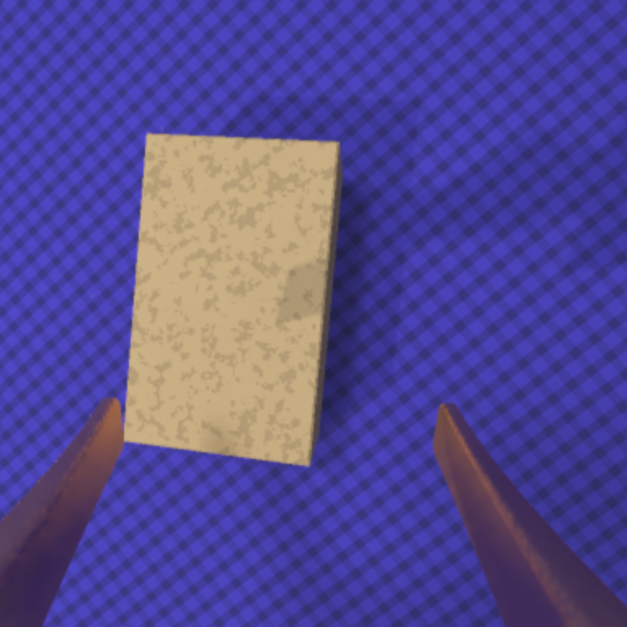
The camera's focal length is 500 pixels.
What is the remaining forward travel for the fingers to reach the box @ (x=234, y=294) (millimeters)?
58 millimeters
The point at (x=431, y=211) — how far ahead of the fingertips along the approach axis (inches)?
4.2 inches
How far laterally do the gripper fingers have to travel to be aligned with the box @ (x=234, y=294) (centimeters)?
1.6 centimeters to the left
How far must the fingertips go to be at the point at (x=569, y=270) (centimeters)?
14.7 centimeters
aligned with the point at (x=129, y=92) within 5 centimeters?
No
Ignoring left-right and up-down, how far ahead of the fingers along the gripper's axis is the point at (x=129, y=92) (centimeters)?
14.3 centimeters
